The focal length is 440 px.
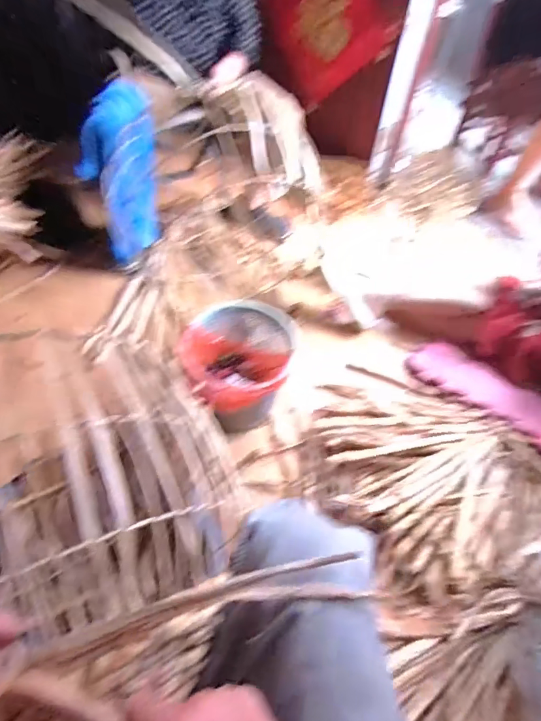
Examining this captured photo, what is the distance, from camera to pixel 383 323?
1.307 metres

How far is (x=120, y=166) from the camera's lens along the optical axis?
1100mm

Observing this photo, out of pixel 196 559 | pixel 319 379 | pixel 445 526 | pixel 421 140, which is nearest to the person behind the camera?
pixel 196 559

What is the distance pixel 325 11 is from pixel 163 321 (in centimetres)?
116.4

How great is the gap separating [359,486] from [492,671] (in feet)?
1.226

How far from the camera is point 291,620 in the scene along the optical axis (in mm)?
396

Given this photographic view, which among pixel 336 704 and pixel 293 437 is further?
pixel 293 437

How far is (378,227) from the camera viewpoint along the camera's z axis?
155.7 centimetres

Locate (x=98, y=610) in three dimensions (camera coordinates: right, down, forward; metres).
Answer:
(-0.139, 0.202, 0.356)

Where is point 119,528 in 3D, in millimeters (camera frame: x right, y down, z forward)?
(-131, 146, 383)

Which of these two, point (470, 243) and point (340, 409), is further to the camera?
point (470, 243)

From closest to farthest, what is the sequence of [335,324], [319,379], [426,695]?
[426,695], [319,379], [335,324]

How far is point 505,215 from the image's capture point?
169.2 centimetres

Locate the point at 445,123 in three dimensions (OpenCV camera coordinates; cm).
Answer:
(90.2, -121.7, 227.0)

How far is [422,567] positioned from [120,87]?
126.6cm

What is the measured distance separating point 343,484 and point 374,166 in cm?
123.2

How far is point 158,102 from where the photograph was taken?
45.81 inches

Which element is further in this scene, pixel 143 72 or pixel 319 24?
pixel 319 24

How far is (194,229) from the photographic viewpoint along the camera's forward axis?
55.89 inches

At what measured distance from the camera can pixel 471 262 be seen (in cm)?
147.9

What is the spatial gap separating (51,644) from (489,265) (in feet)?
5.018

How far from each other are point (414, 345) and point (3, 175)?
1267 mm

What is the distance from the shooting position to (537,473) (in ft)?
3.218
